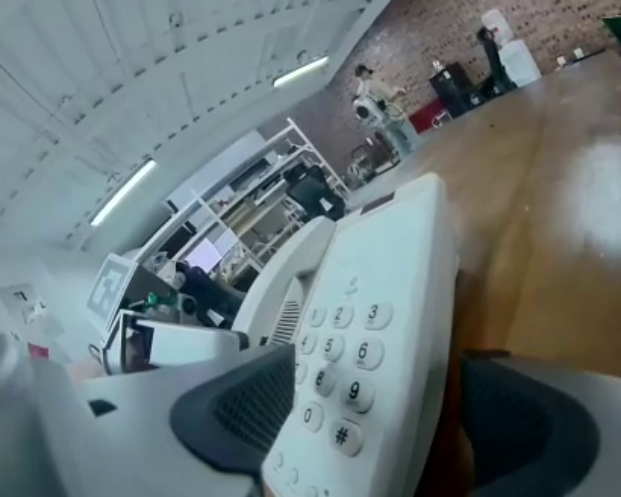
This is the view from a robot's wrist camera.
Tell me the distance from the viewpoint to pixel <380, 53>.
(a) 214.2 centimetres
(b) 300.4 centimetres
b
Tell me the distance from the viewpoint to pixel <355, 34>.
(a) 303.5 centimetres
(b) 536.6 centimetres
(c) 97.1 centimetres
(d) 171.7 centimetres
a
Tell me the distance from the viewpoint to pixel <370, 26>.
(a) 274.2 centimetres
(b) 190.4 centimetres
a
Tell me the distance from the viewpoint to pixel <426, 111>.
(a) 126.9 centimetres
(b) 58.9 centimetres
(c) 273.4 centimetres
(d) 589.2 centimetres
c
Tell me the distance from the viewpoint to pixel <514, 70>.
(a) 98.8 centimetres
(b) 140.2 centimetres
b
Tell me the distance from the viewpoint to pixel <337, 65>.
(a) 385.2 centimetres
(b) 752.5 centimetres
a
